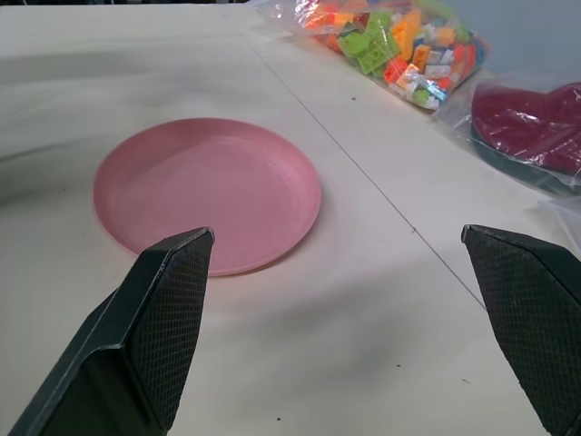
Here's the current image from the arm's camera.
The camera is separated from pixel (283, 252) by 0.280 metres.
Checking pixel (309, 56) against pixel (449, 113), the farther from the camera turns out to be pixel (309, 56).
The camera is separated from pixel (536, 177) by 0.418 metres.
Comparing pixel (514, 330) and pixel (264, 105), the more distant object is pixel (264, 105).
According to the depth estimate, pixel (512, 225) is 0.377 metres from the camera.
